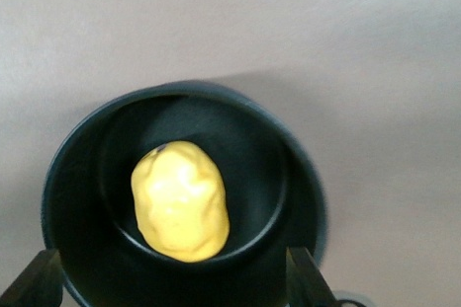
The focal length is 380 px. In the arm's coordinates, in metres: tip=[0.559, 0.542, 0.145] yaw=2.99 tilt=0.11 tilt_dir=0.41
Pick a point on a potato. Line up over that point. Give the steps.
Potato: pixel (180, 199)
Spot straight below the gripper: (194, 182)
Offset right in the image ~ -0.009 m
Offset up in the image ~ -0.010 m
Image right, in the arm's axes = (cos(yaw), sin(yaw)) = (cos(2.99), sin(2.99)) = (-0.989, 0.151)
Image up, in the arm's axes = (-sin(yaw), cos(yaw)) = (-0.151, -0.989)
Move = offset right * image right + offset up * image up = -0.009 * (-0.989, 0.151) + (-0.010) * (-0.151, -0.989) = (0.010, 0.009) m
Goal = tip + move = (0.559, 0.542) + (0.010, 0.009) = (0.569, 0.551) m
Length of the move = sqrt(0.010**2 + 0.009**2) = 0.013 m
Lined up before the move (within 0.02 m)? 0.013 < 0.02, so yes
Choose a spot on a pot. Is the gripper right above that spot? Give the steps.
Pot: pixel (77, 202)
Spot straight below the gripper: (194, 182)
Offset right in the image ~ -0.085 m
Offset up in the image ~ -0.021 m
Image right, in the arm's axes = (cos(yaw), sin(yaw)) = (cos(2.99), sin(2.99)) = (-0.989, 0.151)
Image up, in the arm's axes = (-sin(yaw), cos(yaw)) = (-0.151, -0.989)
Move = offset right * image right + offset up * image up = -0.085 * (-0.989, 0.151) + (-0.021) * (-0.151, -0.989) = (0.087, 0.008) m
Goal = tip + move = (0.559, 0.542) + (0.087, 0.008) = (0.646, 0.550) m
Length of the move = sqrt(0.087**2 + 0.008**2) = 0.087 m
Lined up (within 0.02 m)? 0.087 >= 0.02, so no
